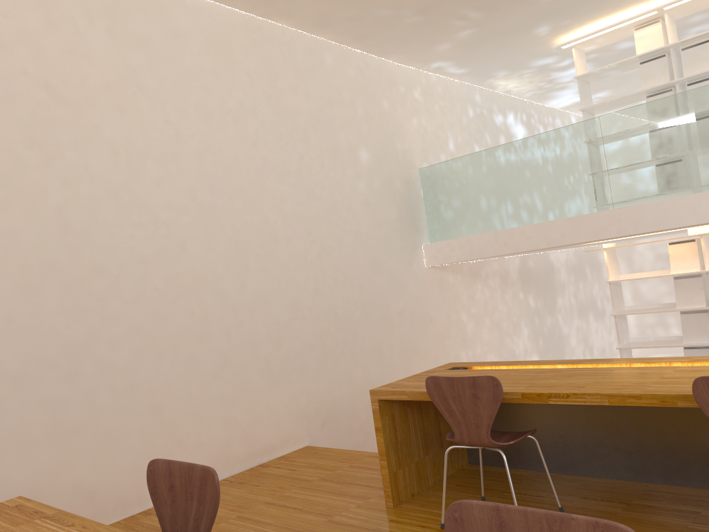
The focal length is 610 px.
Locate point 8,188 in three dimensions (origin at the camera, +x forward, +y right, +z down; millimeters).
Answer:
(3342, -1883, -420)

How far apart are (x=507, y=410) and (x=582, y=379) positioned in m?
0.86

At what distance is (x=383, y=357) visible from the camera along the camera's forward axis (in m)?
5.44

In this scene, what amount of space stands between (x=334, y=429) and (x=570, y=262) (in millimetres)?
5090

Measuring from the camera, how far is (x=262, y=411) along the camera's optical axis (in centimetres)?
440

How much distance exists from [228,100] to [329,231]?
1.32 meters

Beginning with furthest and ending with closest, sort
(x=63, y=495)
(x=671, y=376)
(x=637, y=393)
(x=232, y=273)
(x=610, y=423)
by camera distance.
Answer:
1. (x=232, y=273)
2. (x=63, y=495)
3. (x=610, y=423)
4. (x=671, y=376)
5. (x=637, y=393)

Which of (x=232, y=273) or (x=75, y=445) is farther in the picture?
(x=232, y=273)

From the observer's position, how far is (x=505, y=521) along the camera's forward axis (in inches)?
45.6

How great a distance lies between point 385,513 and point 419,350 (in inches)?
112

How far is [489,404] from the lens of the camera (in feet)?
8.50

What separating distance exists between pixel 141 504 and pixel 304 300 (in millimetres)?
1864

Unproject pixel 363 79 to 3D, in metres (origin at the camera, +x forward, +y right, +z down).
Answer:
(5.74, 0.08, -1.74)

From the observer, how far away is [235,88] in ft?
15.1

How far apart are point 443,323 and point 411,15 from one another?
2.91 m

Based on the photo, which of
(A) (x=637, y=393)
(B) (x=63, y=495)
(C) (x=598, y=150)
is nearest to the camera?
(A) (x=637, y=393)

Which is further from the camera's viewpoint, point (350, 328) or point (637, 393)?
point (350, 328)

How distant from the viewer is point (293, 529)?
3033mm

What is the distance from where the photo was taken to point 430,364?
5938 mm

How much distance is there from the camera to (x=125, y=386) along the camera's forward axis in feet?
12.1

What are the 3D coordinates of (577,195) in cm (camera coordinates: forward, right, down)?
(513, 186, -59)

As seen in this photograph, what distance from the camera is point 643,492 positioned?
2870mm

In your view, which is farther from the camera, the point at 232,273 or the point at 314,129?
the point at 314,129
